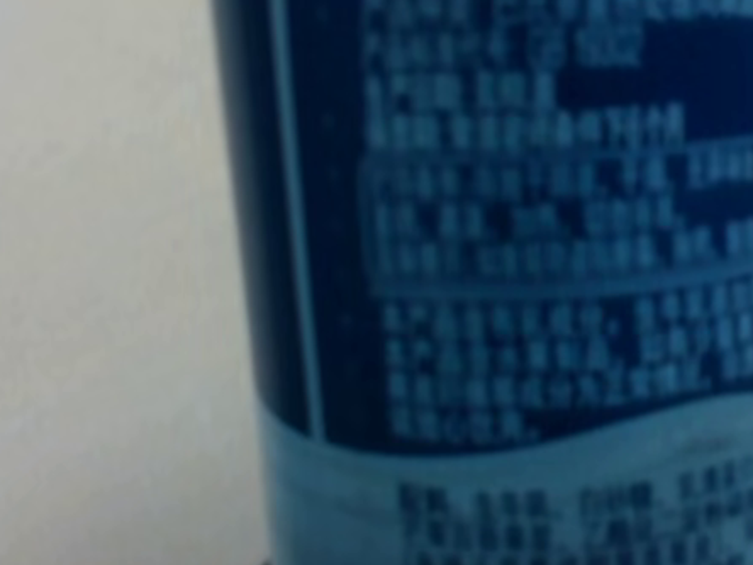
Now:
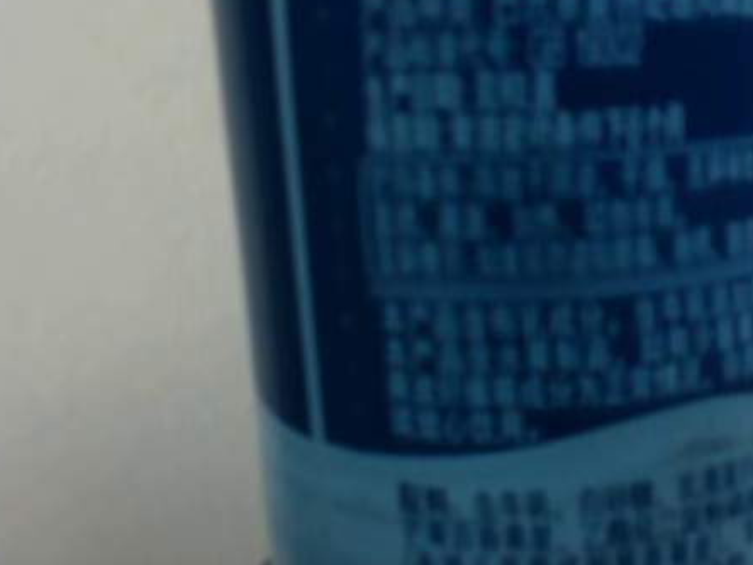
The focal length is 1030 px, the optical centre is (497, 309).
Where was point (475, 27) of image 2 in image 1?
moved
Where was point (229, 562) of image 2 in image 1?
[228, 563]
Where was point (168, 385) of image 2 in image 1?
[169, 387]
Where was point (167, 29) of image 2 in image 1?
[170, 32]
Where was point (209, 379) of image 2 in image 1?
[209, 380]
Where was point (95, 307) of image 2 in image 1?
[97, 309]
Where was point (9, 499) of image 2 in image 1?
[10, 499]
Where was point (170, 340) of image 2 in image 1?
[171, 341]
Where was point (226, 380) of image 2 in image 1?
[226, 382]
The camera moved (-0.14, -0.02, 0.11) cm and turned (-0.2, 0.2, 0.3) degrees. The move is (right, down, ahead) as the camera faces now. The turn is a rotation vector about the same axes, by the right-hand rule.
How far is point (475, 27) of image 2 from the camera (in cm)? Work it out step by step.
Match in image 1: it moved, so can't triangulate
Depth by eye ≈ 6.4 cm
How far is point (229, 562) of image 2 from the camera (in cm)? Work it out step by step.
Match in image 1: (228, 563)
Lens distortion: small
Without the rotation = (228, 563) rotated by (0.2, -0.2, -0.3) degrees = (226, 561)
Disparity in x = 226 - 229 = -3 px, too small to triangulate
Depth by eye ≈ 27.8 cm
